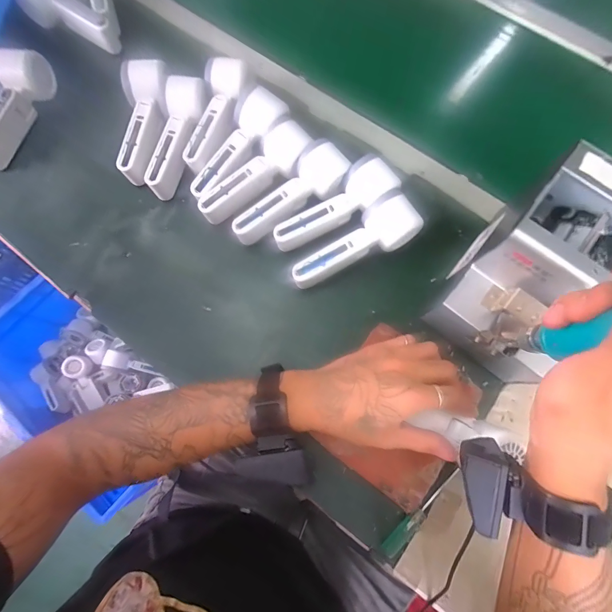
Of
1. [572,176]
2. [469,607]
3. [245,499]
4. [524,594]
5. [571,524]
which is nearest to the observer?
[571,524]

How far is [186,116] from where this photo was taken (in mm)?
422

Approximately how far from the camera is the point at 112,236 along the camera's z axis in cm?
43.1

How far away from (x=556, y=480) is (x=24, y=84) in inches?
27.41

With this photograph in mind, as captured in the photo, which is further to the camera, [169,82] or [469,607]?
[169,82]

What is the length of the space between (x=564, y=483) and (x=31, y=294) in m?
0.941

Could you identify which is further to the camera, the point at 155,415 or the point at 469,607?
the point at 469,607

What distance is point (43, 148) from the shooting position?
45.9 centimetres

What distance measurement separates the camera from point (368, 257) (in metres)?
0.411

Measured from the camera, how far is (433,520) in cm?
35.1

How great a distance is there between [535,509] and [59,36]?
2.476ft

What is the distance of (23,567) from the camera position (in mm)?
233

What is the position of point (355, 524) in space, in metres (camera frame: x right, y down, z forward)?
(0.053, 0.232, 0.352)

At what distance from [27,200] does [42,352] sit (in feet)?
1.766

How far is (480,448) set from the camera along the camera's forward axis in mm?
252

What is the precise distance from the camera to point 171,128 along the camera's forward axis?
0.413 m

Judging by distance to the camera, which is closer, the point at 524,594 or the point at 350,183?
the point at 524,594

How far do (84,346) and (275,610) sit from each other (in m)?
0.753

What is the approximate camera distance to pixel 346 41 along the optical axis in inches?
46.21

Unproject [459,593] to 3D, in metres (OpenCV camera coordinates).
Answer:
(0.156, 0.294, 0.338)

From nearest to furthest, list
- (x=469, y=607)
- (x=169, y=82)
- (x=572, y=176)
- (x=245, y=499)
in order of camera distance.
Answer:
(x=572, y=176), (x=469, y=607), (x=169, y=82), (x=245, y=499)

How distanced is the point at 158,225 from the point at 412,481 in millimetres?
419

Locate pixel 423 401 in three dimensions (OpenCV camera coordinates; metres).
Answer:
(0.100, 0.082, 0.282)
